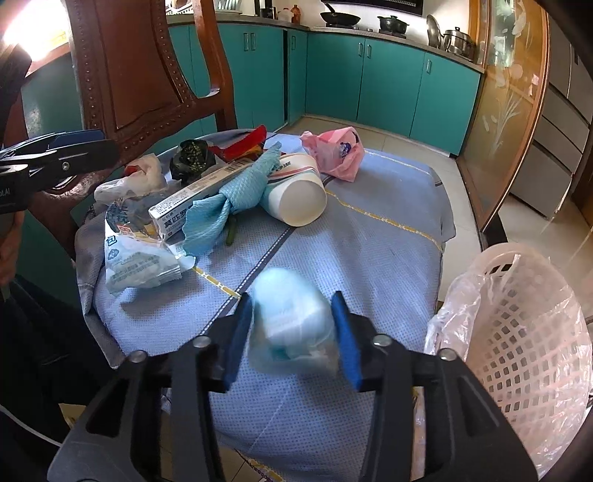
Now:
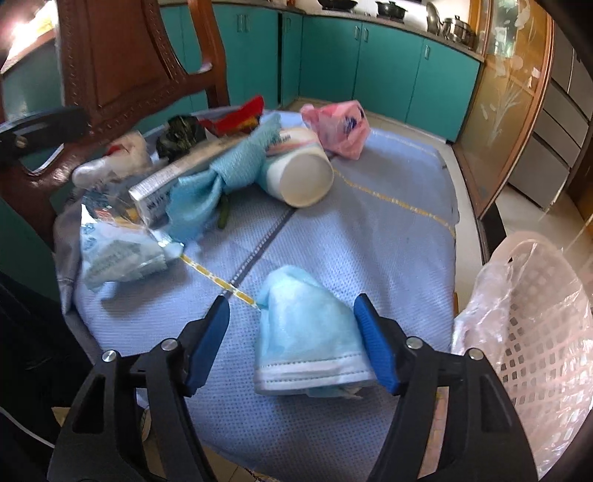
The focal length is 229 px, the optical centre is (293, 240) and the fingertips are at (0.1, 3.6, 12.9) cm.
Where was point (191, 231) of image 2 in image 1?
[203, 246]
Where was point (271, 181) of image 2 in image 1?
[272, 204]
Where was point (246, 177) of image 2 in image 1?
[250, 200]
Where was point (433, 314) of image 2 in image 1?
[412, 319]
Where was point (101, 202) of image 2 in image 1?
[121, 217]
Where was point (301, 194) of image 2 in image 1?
[298, 216]
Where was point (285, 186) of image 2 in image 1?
[284, 209]
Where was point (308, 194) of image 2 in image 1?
[304, 215]
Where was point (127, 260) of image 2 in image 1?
[147, 269]
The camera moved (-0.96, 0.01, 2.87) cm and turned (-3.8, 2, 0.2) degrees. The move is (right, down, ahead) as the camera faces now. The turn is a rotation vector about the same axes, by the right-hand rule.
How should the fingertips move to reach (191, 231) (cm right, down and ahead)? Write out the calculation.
Same point in image 1: (203, 246)
Lens distortion: small
Without the rotation = (203, 246) rotated by (3.8, -2, -0.2) degrees = (194, 231)
Parallax in x = 194 - 191 = 3 px, too small to triangulate
Depth by eye: about 16.5 cm
Right of the camera: about -7.9 cm
Down from the camera: about -0.7 cm
Offset = (right, down, depth) - fingertips = (-7.9, -0.7, 16.5) - (0.1, 3.6, 12.9) = (-8.0, -4.3, 3.6) cm
Would the fingertips close on that exact spot? no
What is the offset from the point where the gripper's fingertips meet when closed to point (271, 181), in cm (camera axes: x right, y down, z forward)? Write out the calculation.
Same point in image 1: (272, 204)
Lens distortion: small
Without the rotation = (272, 204) rotated by (3.8, -2, -0.2) degrees = (263, 188)
Parallax in x = 263 - 271 = -8 px, too small to triangulate
Depth by eye: about 17.8 cm
Right of the camera = (x - centre x) * depth / focal length = (271 - 293) * 17.8 / 229 = -1.7 cm
Down from the camera = (y - centre y) * depth / focal length = (181 - 240) * 17.8 / 229 = -4.6 cm
Offset = (right, down, depth) - fingertips = (-1.7, -4.6, 17.8) - (0.1, 3.6, 12.9) = (-1.8, -8.2, 4.9) cm
Would the fingertips close on that exact spot? no
